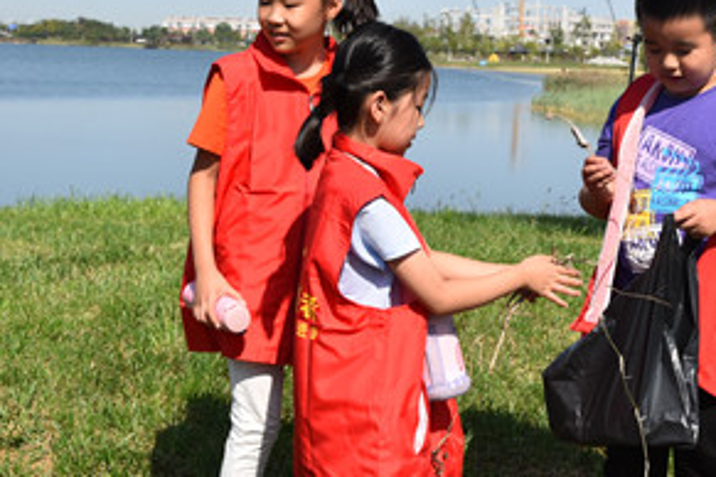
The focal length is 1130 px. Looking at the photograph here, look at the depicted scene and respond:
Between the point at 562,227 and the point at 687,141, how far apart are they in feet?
23.0

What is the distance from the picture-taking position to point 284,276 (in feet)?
9.76

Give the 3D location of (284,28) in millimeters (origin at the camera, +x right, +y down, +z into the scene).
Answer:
(-189, -540, 2896)

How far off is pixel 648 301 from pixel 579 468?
1.49 metres

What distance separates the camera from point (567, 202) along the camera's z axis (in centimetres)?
1608

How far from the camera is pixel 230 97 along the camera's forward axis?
9.61 feet

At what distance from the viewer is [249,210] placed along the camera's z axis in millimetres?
2957

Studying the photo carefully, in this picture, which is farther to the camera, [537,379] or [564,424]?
[537,379]

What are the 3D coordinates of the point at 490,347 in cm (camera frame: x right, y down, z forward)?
(65, 53, 549)

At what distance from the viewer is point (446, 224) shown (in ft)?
31.0

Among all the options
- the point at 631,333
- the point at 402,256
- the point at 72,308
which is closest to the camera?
the point at 402,256

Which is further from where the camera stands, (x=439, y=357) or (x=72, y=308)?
(x=72, y=308)

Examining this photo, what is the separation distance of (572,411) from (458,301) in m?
0.68

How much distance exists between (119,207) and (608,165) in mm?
8261

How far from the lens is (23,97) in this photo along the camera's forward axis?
39.9 metres

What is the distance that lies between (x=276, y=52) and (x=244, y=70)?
3.9 inches

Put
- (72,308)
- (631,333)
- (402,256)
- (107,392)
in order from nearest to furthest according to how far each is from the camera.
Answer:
1. (402,256)
2. (631,333)
3. (107,392)
4. (72,308)

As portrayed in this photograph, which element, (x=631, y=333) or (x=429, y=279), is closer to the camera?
(x=429, y=279)

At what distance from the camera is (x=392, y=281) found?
2.54m

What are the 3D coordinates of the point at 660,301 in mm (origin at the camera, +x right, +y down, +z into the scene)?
(774, 160, 2877)

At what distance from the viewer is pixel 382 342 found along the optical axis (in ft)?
8.25

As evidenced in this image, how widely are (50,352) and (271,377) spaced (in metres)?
2.23

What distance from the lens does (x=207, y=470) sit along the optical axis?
396cm
